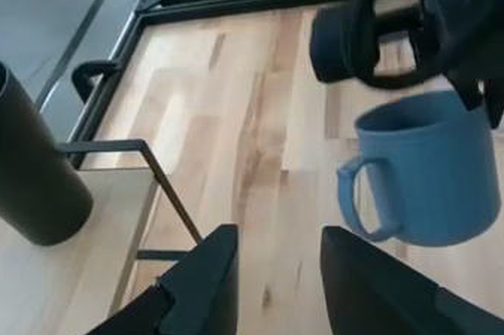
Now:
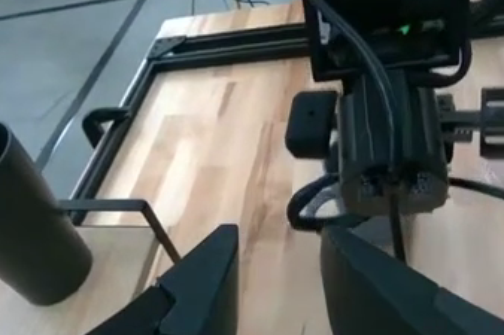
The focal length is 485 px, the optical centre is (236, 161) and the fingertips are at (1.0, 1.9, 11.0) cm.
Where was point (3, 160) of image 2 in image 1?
[3, 95]
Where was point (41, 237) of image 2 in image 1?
[41, 178]
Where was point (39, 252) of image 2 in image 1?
[41, 191]
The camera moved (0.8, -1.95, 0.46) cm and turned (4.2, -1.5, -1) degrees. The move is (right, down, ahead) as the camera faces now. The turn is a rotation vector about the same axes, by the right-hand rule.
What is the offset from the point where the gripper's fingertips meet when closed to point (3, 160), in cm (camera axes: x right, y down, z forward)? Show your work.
Same point in image 1: (3, 95)
Lens distortion: small
Corrected for the turn = (3, 95) rotated by (-4.2, 1.5, 1) degrees = (21, 128)
Shift in y = 128 - 160 = -32 px
Pixels from centre = 128 - 161 = -33 px
Depth = (focal length * move down - pixels from centre * move ahead) / shift = (485 * (-1.95) - (-33) * 0.46) / (-32) = (-945.75 - (-15.18)) / (-32) = -930.57 / (-32) = 29.1 cm
Right of the camera = (x - centre x) * depth / focal length = (3 - 236) * 29.1 / 485 = -14.0 cm
Down from the camera = (y - centre y) * depth / focal length = (160 - 161) * 29.1 / 485 = -0.1 cm
Offset = (right, down, depth) - fingertips = (-14.0, -0.1, 29.1) - (1.0, 1.9, 11.0) = (-15.0, -2.0, 18.1) cm
Would the fingertips close on that exact spot? no
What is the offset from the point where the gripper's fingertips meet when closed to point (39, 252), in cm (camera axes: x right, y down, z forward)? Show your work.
Same point in image 1: (41, 191)
Lens distortion: small
Corrected for the turn = (41, 191) rotated by (-4.2, 1.5, 1) degrees = (54, 223)
Shift in y = 223 - 252 = -29 px
Pixels from centre = 223 - 161 = 62 px
Depth = (focal length * move down - pixels from centre * move ahead) / shift = (485 * (-1.95) - 62 * 0.46) / (-29) = (-945.75 - 28.52) / (-29) = -974.27 / (-29) = 33.6 cm
Right of the camera ~ -13.8 cm
Down from the camera ~ 6.4 cm
Offset = (right, down, depth) - fingertips = (-13.8, 6.4, 33.6) - (1.0, 1.9, 11.0) = (-14.8, 4.5, 22.6) cm
Would the fingertips close on that exact spot? no
